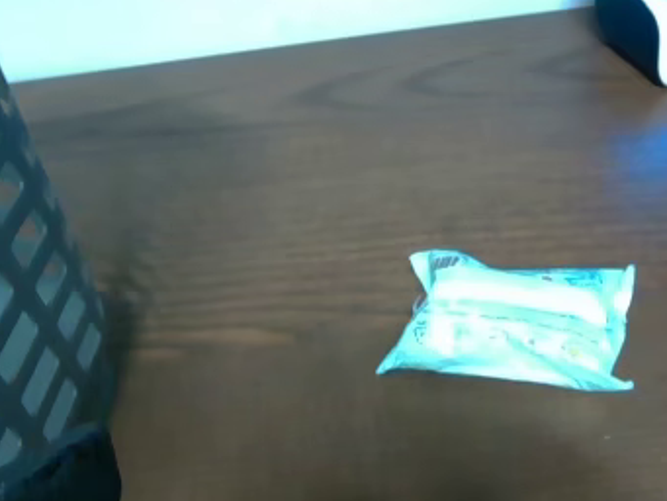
How far does the camera sit from the spot at pixel (218, 345)?
A: 36.3cm
B: 72.4cm
C: 18.2cm

A

Quick one: the spot at pixel (476, 173) nearer the lens than the spot at pixel (42, 484)?
A: No
B: Yes

A

Compute the depth of the spot at pixel (355, 212) in camera coordinates.
A: 42.1cm
B: 20.4cm

A

What's the spatial distance between the spot at pixel (288, 255) and the spot at pixel (398, 274)?
A: 7.2cm
B: 3.9cm
C: 24.8cm
D: 13.4cm

A

